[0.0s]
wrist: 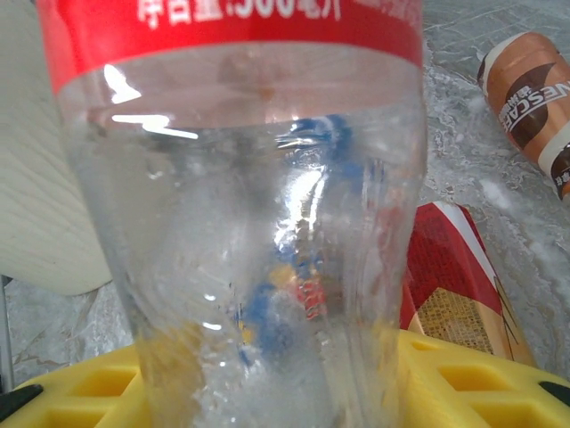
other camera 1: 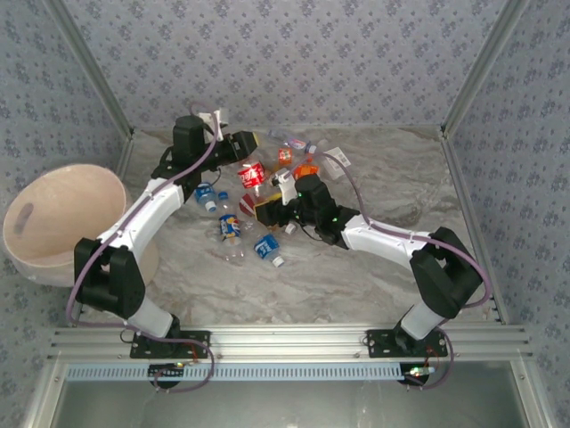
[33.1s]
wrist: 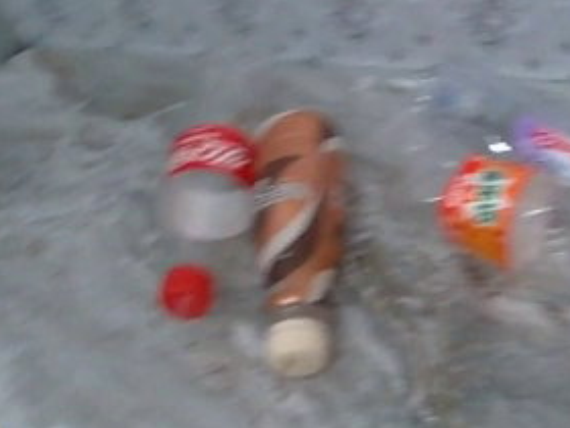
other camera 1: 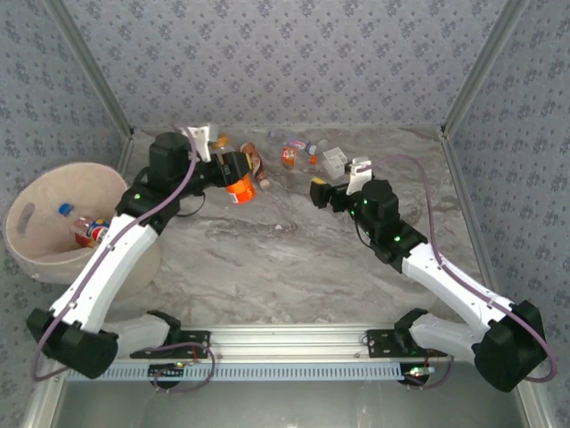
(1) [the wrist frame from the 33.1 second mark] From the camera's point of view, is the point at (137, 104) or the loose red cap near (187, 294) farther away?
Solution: the point at (137, 104)
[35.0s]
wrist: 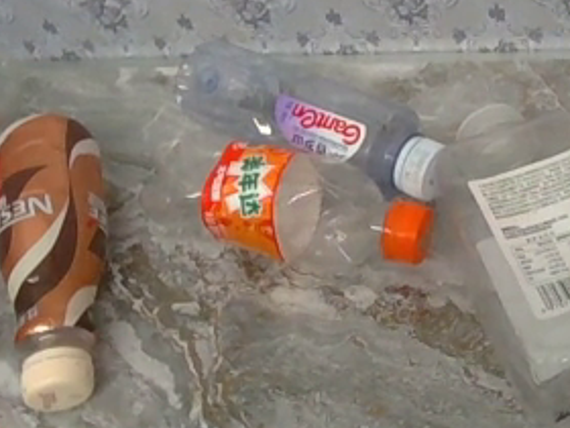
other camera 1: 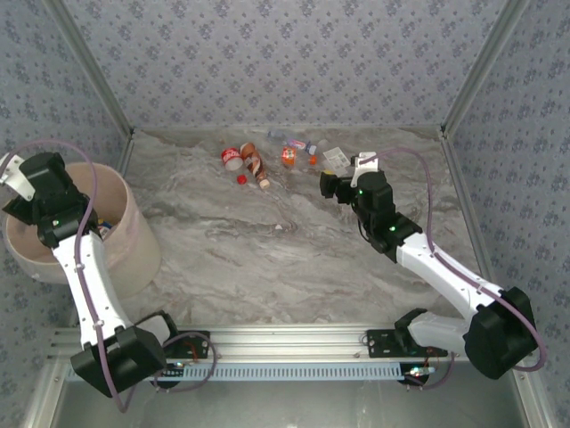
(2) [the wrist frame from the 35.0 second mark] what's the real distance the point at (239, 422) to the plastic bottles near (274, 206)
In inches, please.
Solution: 4 inches
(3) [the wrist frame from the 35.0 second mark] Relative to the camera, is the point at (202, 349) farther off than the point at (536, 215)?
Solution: yep
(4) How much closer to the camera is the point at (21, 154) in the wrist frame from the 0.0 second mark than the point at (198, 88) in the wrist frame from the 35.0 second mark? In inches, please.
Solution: 8 inches
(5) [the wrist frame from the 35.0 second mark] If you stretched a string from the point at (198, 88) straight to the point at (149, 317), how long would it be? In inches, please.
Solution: 6 inches
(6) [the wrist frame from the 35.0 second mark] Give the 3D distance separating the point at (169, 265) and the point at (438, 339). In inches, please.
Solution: 6 inches
